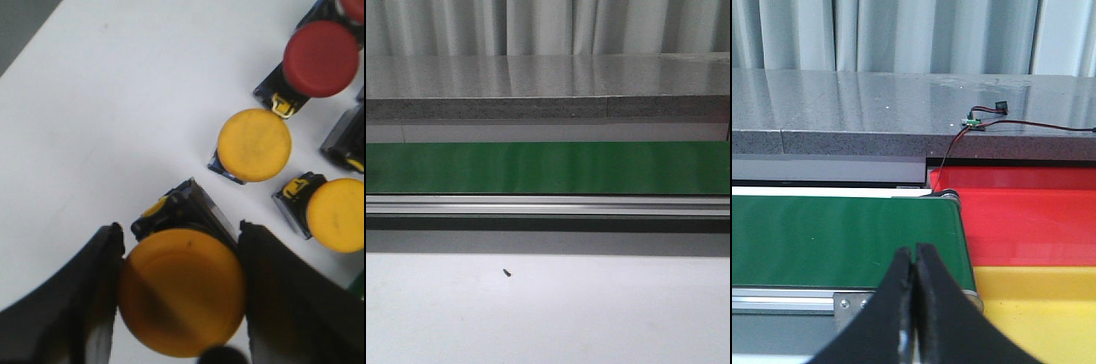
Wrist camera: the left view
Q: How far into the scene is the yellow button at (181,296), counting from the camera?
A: 10.4 centimeters
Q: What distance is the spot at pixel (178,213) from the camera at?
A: 13.9 centimeters
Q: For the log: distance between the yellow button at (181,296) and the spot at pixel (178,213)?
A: 4.1 centimeters
